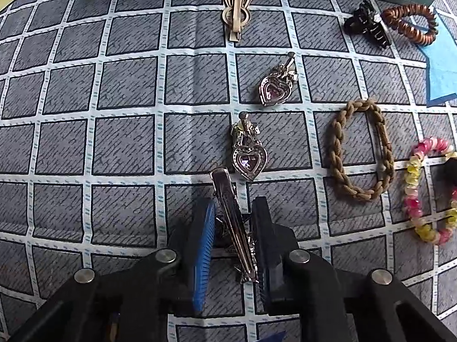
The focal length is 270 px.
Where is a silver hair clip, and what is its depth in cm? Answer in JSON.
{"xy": [277, 85], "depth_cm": 15.3}
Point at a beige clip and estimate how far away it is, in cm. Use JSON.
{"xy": [236, 15], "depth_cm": 16.8}
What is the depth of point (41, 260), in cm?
11.5
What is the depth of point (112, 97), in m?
0.149
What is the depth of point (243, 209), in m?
0.134
